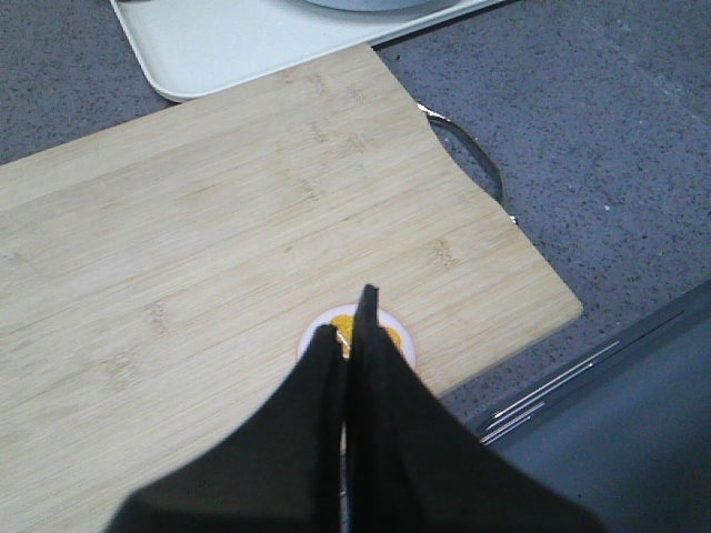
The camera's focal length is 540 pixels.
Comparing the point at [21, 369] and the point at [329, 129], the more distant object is the point at [329, 129].
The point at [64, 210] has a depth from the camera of 31 cm.
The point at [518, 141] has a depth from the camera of 37 cm.
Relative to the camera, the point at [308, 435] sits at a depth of 8 cm.
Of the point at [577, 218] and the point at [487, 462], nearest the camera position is the point at [487, 462].
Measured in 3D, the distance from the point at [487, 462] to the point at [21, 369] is 26 cm.
